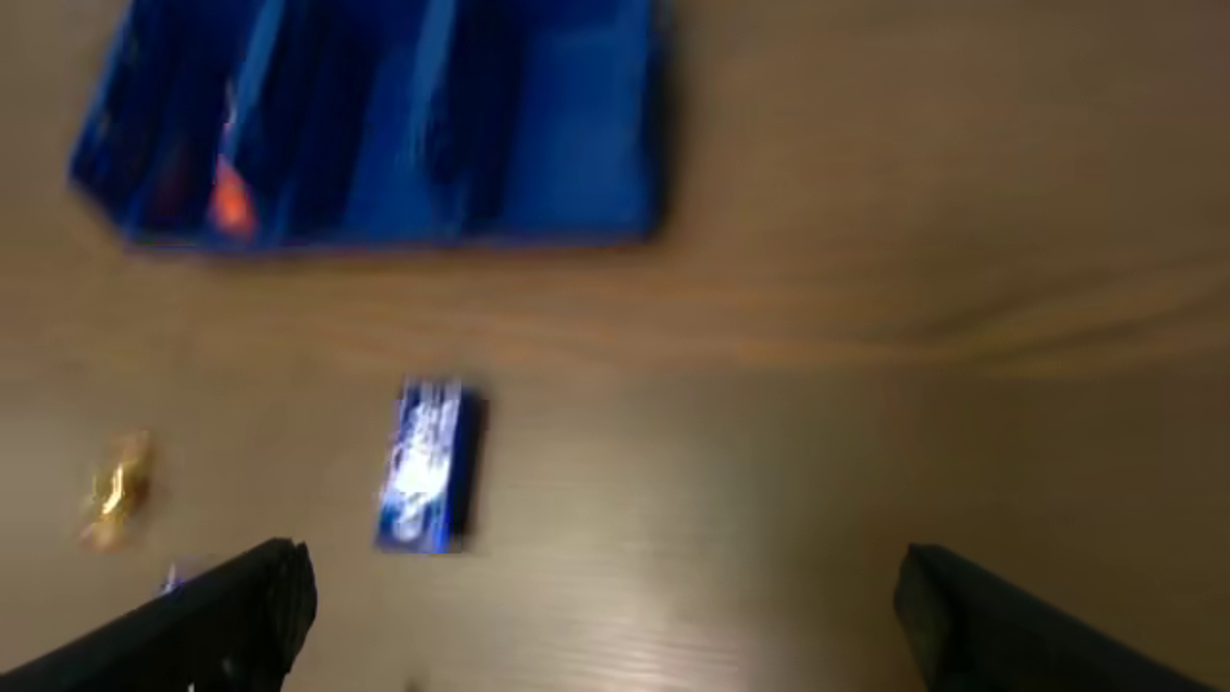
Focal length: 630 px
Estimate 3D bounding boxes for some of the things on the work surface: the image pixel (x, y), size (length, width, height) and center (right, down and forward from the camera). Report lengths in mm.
- small blue box: [427, 489], [76, 36, 25], [-84, 57, 296] mm

